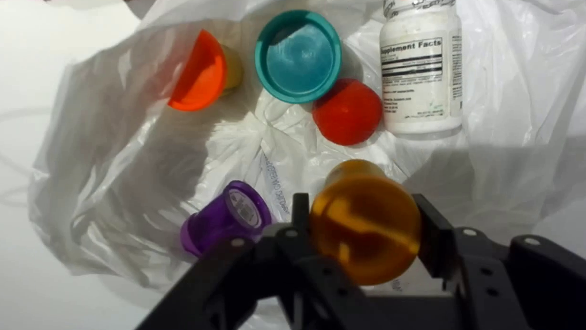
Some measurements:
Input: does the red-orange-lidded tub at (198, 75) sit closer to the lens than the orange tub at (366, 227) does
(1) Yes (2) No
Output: (2)
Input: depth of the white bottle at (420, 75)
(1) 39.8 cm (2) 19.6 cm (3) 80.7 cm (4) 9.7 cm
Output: (2)
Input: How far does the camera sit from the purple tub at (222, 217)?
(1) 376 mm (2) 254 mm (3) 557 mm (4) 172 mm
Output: (2)
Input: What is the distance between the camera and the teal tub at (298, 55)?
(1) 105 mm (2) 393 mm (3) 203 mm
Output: (3)
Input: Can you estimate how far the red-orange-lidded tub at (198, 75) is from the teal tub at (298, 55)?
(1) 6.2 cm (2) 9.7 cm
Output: (1)
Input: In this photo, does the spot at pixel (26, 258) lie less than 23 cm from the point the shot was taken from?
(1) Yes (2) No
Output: (2)
